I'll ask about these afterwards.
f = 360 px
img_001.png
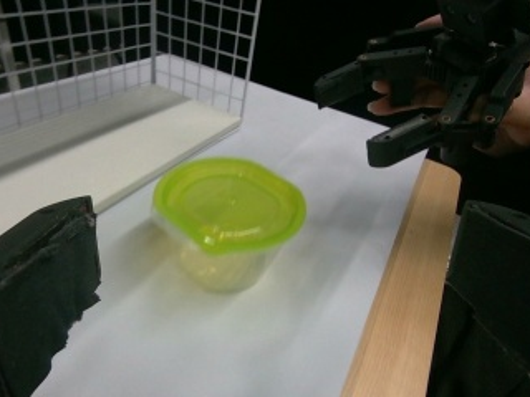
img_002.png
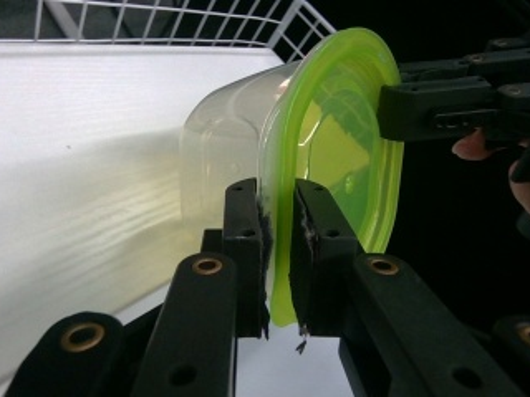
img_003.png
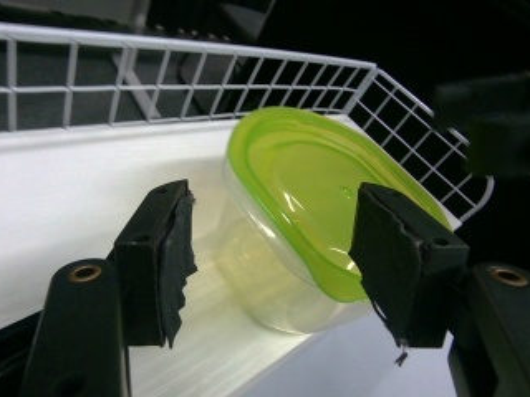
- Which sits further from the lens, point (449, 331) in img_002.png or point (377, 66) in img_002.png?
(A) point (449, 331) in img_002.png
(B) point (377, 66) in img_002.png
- B
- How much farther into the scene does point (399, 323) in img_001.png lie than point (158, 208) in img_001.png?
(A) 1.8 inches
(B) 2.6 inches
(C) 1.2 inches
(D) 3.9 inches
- B
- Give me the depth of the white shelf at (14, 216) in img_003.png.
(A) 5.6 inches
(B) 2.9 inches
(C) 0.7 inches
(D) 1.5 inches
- A
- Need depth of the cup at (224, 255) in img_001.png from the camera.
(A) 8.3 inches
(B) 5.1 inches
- A
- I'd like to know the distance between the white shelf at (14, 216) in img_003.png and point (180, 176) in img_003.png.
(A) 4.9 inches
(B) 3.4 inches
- B
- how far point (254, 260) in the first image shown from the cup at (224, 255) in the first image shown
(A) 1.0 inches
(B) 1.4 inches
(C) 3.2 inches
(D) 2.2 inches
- B
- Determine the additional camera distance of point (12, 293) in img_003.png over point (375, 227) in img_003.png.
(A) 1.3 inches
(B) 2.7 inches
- A
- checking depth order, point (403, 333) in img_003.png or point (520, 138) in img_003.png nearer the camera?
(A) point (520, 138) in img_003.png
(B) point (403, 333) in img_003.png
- B
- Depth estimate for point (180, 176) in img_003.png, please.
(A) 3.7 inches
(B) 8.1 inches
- B
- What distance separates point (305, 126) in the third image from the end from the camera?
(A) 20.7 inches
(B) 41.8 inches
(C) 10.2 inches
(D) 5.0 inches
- A
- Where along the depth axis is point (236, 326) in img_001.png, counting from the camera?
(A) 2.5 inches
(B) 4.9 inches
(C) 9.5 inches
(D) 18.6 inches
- C
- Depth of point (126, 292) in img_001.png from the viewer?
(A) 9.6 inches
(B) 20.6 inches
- A
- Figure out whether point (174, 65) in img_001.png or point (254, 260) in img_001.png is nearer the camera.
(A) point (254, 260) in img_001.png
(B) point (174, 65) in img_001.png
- A
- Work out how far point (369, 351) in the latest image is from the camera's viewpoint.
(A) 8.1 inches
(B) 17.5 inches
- B
